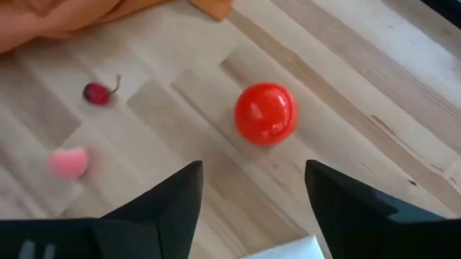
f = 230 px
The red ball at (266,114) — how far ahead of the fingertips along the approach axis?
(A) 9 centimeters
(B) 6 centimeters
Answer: A
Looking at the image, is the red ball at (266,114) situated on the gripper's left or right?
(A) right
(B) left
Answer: A
